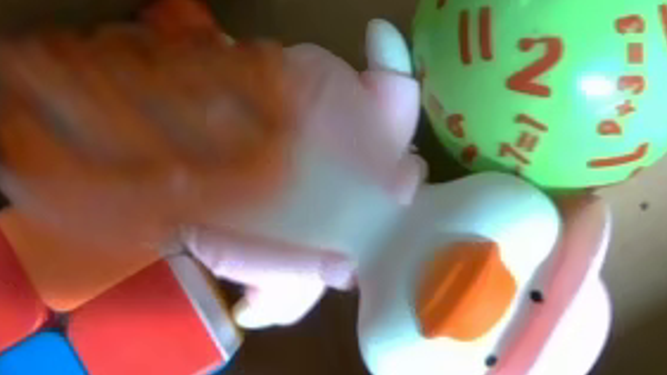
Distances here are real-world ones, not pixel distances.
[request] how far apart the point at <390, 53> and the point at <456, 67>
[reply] around 1.6cm
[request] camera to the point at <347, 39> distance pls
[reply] around 20.5cm
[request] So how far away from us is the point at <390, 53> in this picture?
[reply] around 16.2cm
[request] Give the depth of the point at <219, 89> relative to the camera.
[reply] around 14.9cm
